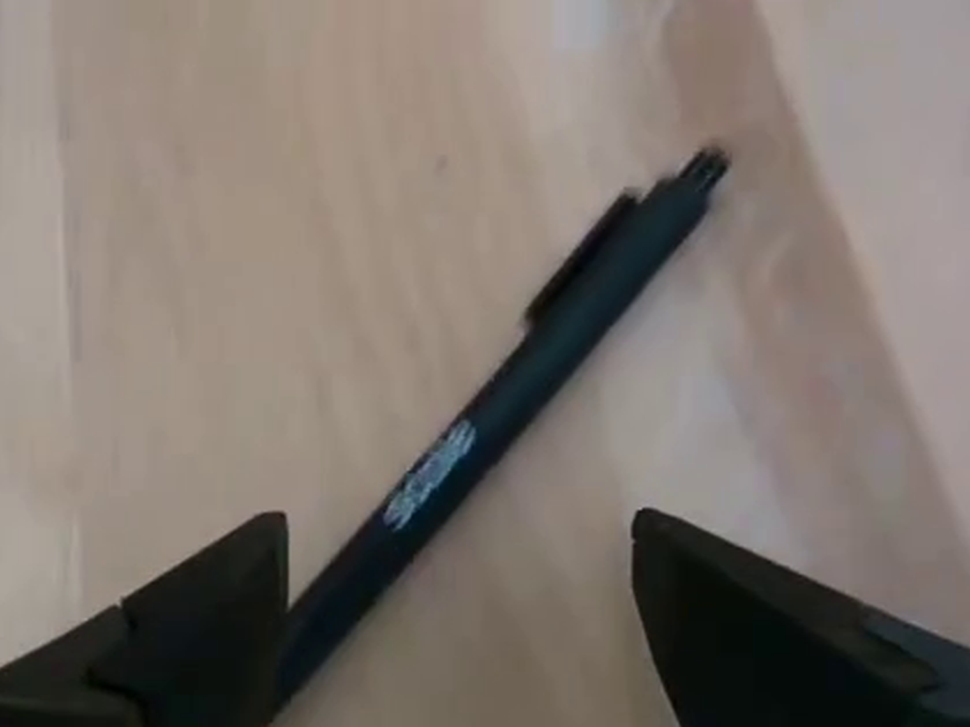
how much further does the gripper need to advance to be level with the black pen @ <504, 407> About 0.5 in.
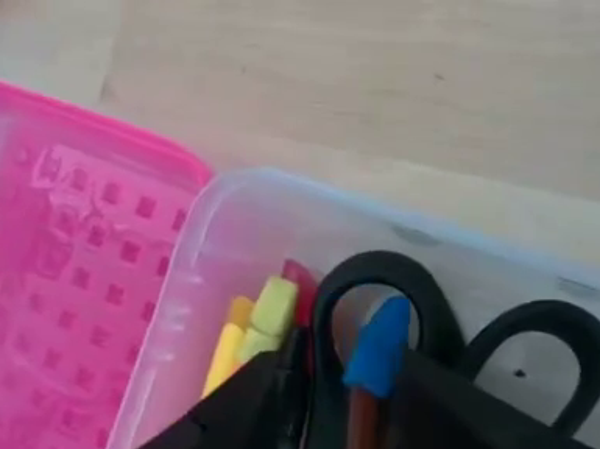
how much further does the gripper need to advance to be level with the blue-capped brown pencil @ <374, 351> About 0.2 in.
